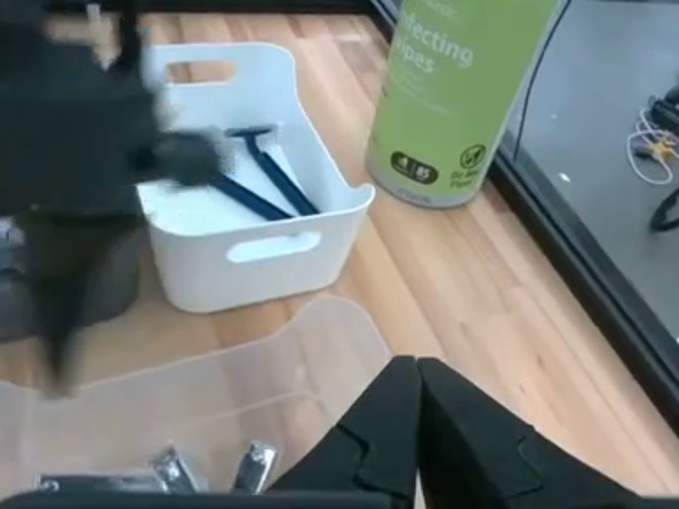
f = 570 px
Of the spot at pixel <228, 69> and the spot at pixel <109, 325>, the more remote from the camera is the spot at pixel <228, 69>.
Checking the spot at pixel <616, 429> against the spot at pixel <181, 473>, the one with less depth is the spot at pixel <181, 473>.
From where the picture was taken, the spot at pixel <536, 100> is about 240.3cm away.
The spot at pixel <616, 429> and the spot at pixel <228, 69> sit about 43.8cm from each other.
